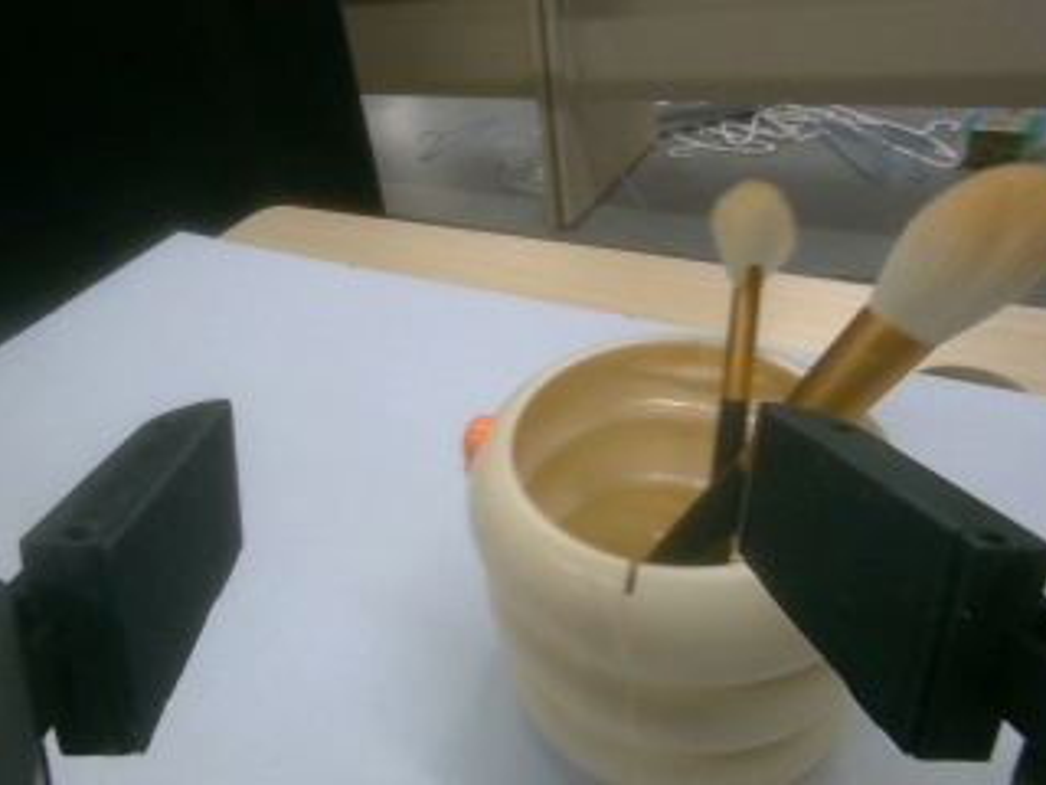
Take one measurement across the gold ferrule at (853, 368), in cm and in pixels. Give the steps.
Real size ~ 1.5 cm
Edges: (831, 346), (880, 395)
Apparent size = sqrt((880 - 831)**2 + (395 - 346)**2) = 69 px
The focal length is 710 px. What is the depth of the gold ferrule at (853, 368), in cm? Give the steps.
Distance from the camera = focal length * real size / apparent size = 710 * 1.5 / 69 = 15.4 cm
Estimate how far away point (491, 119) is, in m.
2.47
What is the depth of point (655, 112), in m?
2.06
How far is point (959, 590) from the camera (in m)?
0.07
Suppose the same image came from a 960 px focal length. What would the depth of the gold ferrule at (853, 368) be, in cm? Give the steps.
Distance from the camera = focal length * real size / apparent size = 960 * 1.5 / 69 = 20.9 cm
